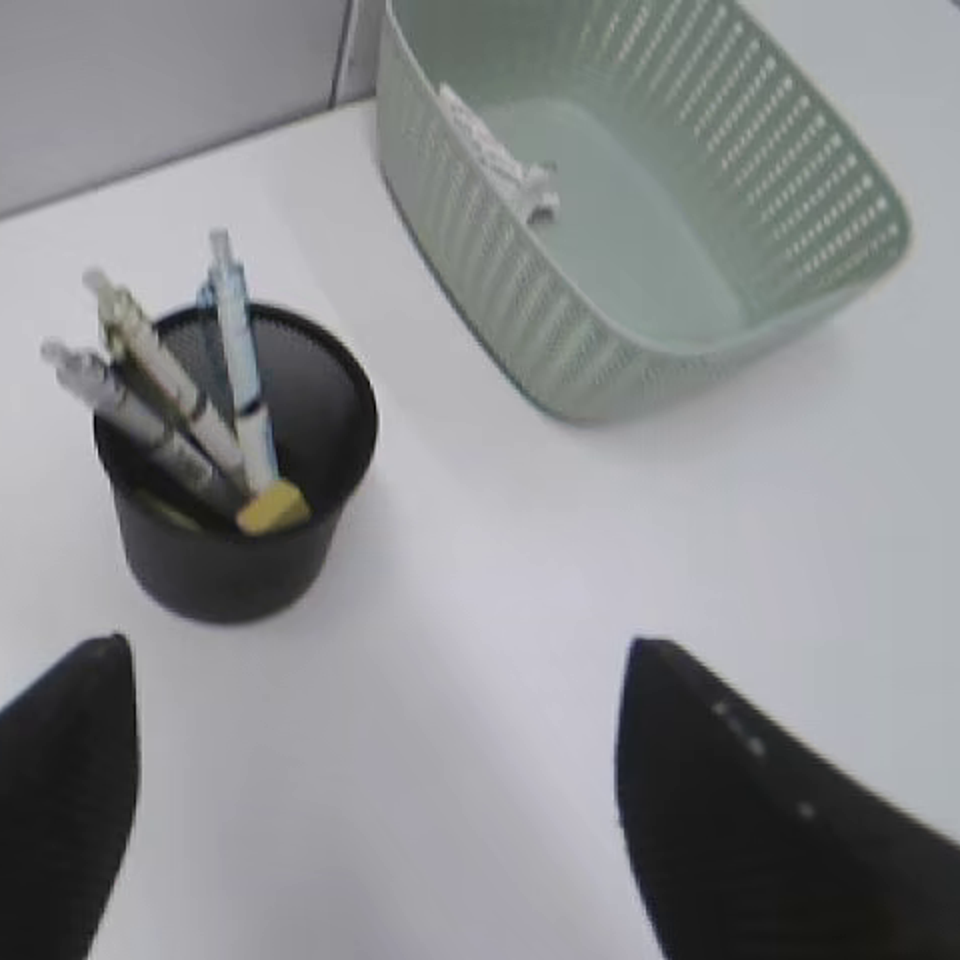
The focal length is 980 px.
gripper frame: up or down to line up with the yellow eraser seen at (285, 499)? down
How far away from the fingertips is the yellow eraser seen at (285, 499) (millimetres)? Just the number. 211
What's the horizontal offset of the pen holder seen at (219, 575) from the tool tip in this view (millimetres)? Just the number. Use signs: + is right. -46
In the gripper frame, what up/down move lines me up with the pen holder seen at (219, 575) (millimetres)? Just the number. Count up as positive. -75
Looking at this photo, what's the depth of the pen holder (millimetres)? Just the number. 306
